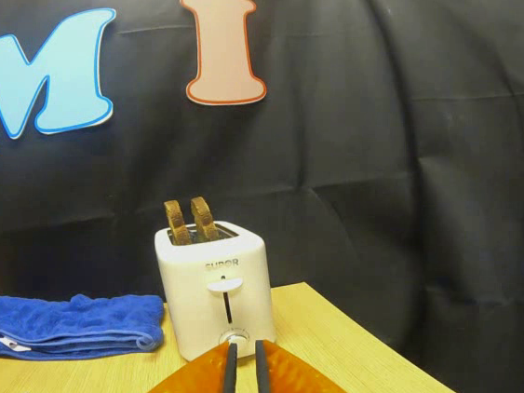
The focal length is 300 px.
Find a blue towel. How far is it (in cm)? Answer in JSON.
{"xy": [81, 328], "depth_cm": 36.9}
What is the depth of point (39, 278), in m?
0.469
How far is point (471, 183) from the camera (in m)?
0.369
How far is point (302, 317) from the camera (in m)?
0.435
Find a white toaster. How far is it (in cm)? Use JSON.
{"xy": [214, 272], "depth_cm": 31.0}
